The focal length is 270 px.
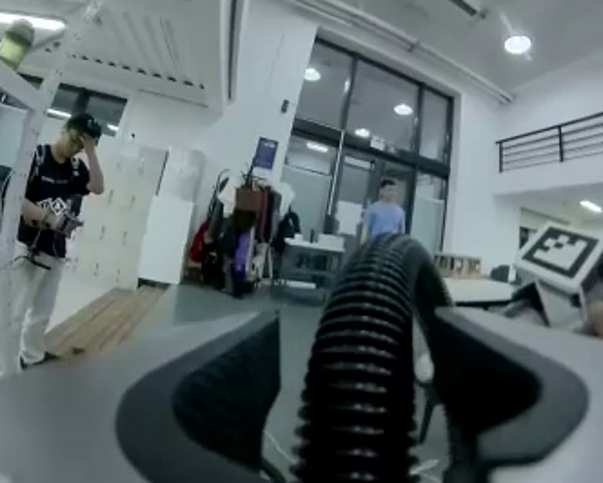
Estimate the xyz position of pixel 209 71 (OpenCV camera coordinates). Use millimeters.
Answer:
(-1091, -1797, 2621)

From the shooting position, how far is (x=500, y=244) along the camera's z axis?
529.1 centimetres

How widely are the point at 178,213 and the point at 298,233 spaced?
1.648 meters

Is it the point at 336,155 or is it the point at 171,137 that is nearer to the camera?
the point at 171,137

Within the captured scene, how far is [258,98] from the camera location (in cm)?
394.4

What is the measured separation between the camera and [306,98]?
4408 millimetres

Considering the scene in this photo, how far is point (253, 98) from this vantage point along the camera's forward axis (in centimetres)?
392.8

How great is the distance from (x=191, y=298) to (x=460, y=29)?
6424mm

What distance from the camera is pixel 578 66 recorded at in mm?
2990

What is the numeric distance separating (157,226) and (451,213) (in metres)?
5.176

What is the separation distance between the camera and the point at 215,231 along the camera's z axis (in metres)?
3.587

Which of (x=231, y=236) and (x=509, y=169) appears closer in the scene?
(x=231, y=236)

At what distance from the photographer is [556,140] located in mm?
3717

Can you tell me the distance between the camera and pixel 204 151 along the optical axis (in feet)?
12.669

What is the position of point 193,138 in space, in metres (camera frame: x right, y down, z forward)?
(-1.644, -1.438, 3.808)

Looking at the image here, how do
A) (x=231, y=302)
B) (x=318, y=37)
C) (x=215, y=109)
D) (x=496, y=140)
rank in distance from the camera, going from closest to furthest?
(x=231, y=302) → (x=215, y=109) → (x=318, y=37) → (x=496, y=140)

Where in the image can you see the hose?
(356, 438)

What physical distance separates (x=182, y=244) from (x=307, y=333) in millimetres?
1939
